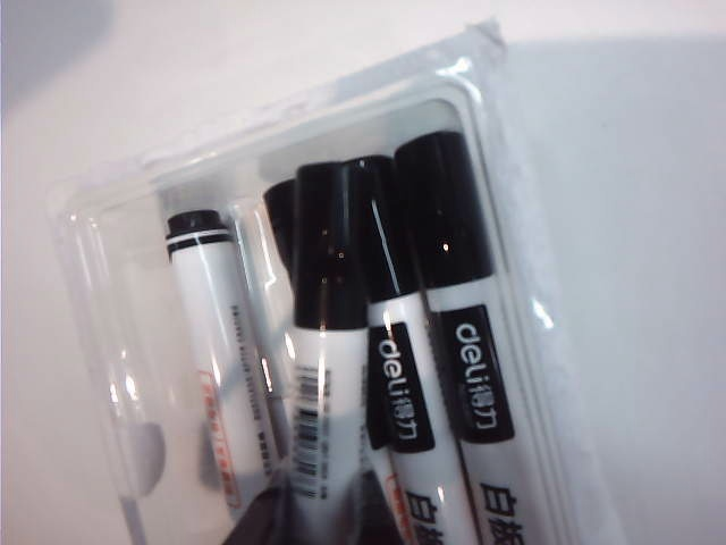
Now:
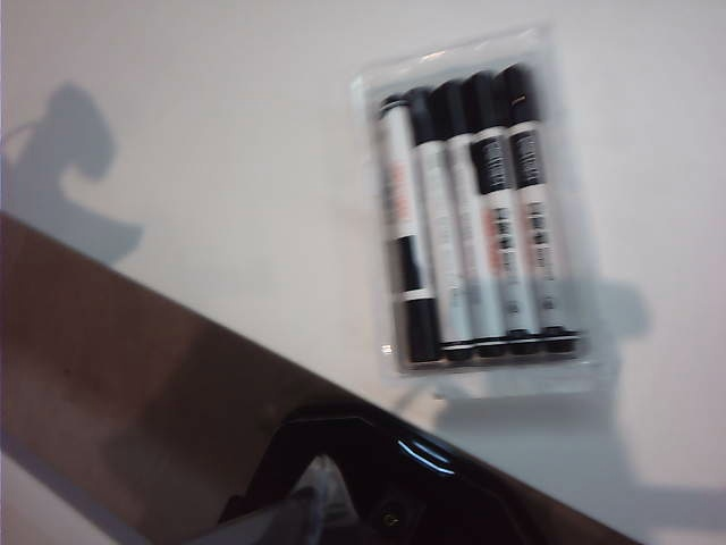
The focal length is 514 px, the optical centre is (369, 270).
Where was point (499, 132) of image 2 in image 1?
[408, 303]
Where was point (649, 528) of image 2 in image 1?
out of view
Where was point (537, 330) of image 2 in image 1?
out of view
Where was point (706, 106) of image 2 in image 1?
out of view
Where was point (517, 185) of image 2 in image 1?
[465, 433]
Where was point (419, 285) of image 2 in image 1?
out of view
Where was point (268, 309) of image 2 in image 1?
out of view
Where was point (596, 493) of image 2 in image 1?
out of view
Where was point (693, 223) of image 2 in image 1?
out of view
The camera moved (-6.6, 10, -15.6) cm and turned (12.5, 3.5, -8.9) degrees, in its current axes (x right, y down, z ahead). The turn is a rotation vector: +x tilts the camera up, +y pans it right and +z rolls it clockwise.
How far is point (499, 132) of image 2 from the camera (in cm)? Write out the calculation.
Match in image 1: (408, 303)
Lens distortion: small
Without the rotation = (408, 303) rotated by (-12.5, -3.5, 8.9) degrees = (363, 422)
Parallax in y = 422 - 132 = 290 px
Pixels from centre = 422 - 270 = 152 px
Depth = (focal length * move down - pixels from centre * move ahead) / parallax = (514 * 10 - 152 * (-15.6)) / 290 = (5140 - (-2371.2)) / 290 = 7511.2 / 290 = 25.9 cm
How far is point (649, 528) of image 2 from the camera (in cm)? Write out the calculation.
Match in image 1: out of view, so can't triangulate
Depth ≈ 23.0 cm
